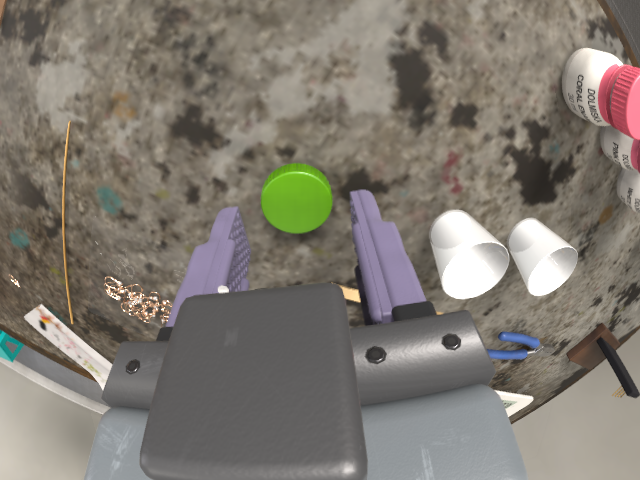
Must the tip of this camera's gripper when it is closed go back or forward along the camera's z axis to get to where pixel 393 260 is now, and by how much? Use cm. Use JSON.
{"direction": "back", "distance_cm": 5.3}

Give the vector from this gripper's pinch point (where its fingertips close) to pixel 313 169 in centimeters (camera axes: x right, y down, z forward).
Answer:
(0.8, -2.9, 0.9)

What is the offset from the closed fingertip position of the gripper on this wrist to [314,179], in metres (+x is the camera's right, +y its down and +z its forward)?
(0.008, -0.022, 0.005)

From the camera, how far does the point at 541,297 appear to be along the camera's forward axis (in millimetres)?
254

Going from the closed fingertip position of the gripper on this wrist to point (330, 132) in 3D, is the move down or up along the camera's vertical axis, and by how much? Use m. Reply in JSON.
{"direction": "up", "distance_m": 0.047}

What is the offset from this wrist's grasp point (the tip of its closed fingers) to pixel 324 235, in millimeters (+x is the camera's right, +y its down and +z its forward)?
(14, 6, 41)

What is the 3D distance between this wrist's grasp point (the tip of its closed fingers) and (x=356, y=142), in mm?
53

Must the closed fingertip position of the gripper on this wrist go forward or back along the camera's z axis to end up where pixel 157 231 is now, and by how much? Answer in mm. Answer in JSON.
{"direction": "forward", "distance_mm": 32}

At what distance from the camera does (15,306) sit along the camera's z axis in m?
0.234

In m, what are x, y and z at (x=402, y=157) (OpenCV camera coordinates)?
(0.046, -0.046, 0.170)

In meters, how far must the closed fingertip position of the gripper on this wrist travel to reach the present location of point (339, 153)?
0.044

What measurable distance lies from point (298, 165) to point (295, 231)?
3.8 cm

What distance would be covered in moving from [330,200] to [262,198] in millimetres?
36

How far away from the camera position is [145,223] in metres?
0.186

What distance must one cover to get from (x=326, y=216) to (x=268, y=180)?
0.037 meters

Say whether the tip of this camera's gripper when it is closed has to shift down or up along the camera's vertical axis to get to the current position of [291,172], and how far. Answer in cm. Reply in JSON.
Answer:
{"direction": "up", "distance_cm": 2.6}

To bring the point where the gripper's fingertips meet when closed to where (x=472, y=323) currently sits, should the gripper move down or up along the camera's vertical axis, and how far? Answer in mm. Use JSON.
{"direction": "down", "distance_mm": 29}

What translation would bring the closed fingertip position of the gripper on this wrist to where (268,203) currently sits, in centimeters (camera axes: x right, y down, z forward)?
(-1.7, -1.1, 1.2)

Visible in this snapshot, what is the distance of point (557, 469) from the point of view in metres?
0.867

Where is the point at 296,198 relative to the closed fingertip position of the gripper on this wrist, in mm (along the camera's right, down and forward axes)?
(-1, -13, 11)
